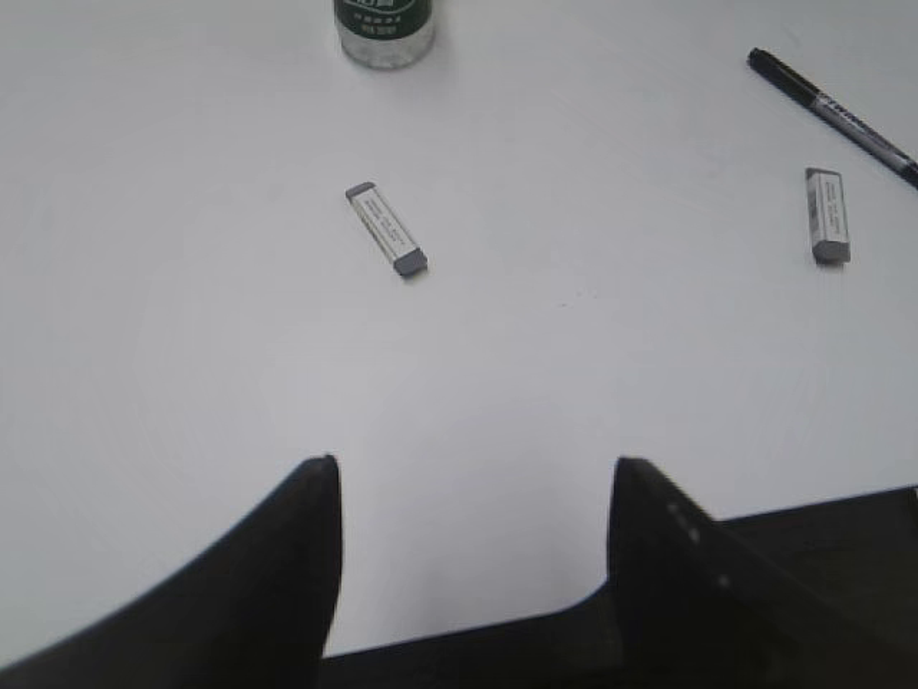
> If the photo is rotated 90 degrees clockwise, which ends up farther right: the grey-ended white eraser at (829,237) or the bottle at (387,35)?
the bottle
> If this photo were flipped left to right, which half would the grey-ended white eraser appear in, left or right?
left
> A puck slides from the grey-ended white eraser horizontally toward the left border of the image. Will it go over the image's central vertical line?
yes
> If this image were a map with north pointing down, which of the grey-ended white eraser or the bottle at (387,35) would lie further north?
the grey-ended white eraser
